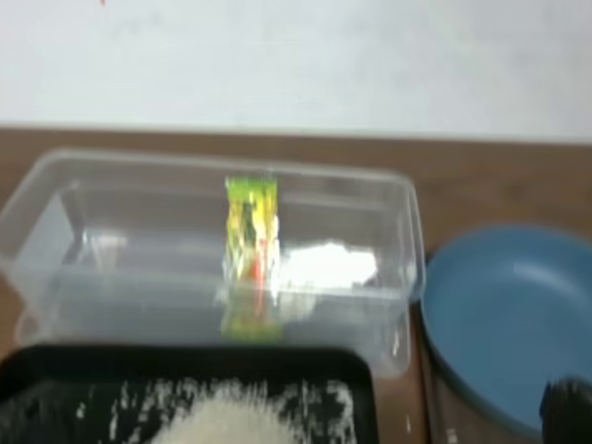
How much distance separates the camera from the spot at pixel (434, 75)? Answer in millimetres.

628

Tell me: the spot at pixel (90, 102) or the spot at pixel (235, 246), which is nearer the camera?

spot at pixel (235, 246)

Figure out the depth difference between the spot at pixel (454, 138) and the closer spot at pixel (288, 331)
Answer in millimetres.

276

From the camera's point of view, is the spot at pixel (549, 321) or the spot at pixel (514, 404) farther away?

spot at pixel (549, 321)

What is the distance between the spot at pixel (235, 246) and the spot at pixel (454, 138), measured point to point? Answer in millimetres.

371

